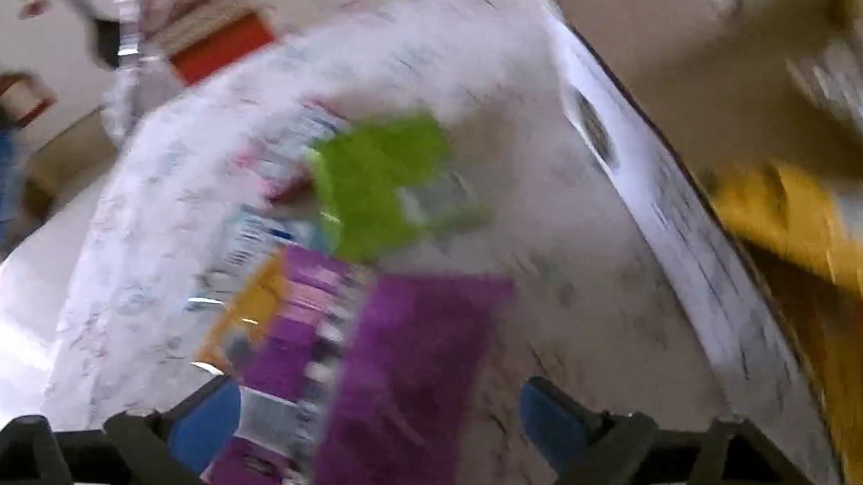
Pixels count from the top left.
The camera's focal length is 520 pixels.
To centre the cardboard box near (701, 66) in a zoomed-in view, which direction should the view window pan, left or right?
right
Suppose a camera move to centre the cardboard box near (701, 66) is too small. Which side of centre will the cardboard box near (701, 66) still be on, right or left?
right
